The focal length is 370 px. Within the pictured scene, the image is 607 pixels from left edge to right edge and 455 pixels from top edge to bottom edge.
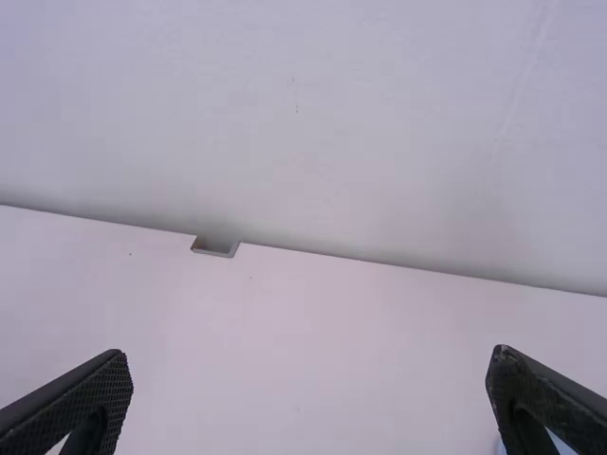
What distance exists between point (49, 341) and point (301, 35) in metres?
0.428

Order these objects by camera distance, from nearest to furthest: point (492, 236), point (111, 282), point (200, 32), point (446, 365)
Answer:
point (200, 32) < point (446, 365) < point (492, 236) < point (111, 282)

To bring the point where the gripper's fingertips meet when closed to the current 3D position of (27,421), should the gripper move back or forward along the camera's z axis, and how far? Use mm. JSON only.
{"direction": "back", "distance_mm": 33}

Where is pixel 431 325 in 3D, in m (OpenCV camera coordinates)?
(0.147, 0.109, 0.433)

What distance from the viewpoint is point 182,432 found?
1.155ft

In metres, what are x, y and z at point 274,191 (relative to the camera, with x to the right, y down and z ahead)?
(-0.039, -0.053, 0.479)

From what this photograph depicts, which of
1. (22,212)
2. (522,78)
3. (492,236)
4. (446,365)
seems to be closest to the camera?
(522,78)

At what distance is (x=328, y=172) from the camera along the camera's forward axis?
440 mm

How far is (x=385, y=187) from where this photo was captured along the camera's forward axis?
1.433 feet

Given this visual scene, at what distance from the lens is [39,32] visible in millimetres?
402

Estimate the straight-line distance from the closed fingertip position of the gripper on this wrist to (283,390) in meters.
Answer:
0.314

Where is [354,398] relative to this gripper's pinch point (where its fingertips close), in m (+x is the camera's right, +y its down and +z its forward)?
(0.049, 0.134, 0.279)

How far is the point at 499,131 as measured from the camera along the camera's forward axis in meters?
0.361

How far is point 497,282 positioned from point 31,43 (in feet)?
2.042

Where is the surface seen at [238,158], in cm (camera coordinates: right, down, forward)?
(-8.1, -9.0, 45.8)

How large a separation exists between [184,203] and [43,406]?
0.488m

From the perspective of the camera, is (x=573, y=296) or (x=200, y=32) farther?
(x=573, y=296)

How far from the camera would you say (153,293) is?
468 millimetres

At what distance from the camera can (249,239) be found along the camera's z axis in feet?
1.811

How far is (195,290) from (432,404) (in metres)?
0.301

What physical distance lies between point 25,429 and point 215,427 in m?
0.334

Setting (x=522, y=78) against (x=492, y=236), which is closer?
(x=522, y=78)

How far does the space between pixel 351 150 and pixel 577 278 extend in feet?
1.084

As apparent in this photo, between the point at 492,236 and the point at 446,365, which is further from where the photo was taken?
the point at 492,236

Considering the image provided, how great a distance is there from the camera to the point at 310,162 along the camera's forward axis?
43.7cm

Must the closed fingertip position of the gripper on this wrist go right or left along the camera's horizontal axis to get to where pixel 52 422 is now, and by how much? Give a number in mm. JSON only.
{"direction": "left", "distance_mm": 47}

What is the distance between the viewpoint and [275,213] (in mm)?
506
